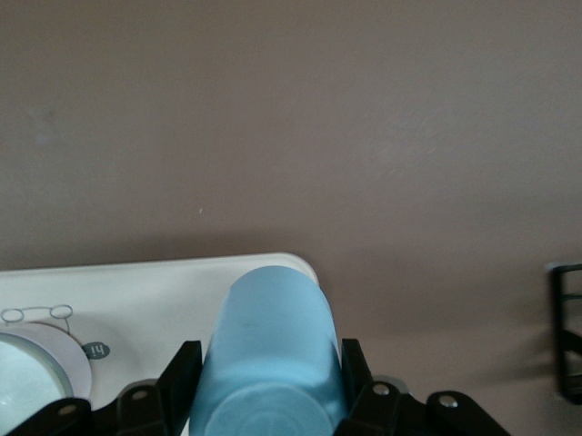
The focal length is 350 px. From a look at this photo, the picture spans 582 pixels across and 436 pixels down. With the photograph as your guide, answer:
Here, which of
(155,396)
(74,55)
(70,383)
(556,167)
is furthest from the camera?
(556,167)

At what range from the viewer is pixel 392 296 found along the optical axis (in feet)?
1.053

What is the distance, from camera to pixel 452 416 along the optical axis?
3.84 inches

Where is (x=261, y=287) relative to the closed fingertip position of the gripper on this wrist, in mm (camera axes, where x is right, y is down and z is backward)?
(-5, -31, -6)

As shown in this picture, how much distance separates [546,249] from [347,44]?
262 millimetres

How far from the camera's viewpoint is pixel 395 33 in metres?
0.301

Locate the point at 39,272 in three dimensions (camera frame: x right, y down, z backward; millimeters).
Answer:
(-218, 43, -299)

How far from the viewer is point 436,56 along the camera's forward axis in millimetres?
304

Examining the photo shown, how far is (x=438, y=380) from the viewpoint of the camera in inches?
13.01

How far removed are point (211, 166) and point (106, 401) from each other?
229mm

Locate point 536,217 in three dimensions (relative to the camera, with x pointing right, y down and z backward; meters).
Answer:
(0.225, -0.004, -0.323)

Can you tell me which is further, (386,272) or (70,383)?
(386,272)

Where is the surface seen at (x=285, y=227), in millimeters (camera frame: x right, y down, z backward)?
(-8, 5, -310)

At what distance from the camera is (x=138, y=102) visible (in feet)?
0.963

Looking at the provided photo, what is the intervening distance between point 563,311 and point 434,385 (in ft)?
0.460

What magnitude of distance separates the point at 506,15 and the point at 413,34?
8.5 cm

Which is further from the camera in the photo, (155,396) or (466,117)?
(466,117)

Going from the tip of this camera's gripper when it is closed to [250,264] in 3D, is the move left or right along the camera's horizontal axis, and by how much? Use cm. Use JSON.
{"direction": "left", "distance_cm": 2.8}

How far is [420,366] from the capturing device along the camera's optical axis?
328 mm

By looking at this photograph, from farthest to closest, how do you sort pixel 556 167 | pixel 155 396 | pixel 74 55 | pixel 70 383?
pixel 556 167 > pixel 74 55 > pixel 70 383 > pixel 155 396

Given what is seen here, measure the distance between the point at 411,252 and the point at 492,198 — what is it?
0.293ft

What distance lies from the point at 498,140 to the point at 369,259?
0.518 ft

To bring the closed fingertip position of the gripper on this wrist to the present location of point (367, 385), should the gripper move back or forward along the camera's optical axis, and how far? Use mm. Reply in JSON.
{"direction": "back", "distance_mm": 48}

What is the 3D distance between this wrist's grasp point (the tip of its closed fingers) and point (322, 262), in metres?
0.157

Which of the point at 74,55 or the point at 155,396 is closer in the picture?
the point at 155,396

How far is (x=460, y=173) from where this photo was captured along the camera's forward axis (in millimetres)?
315

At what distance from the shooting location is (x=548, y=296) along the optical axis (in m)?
0.330
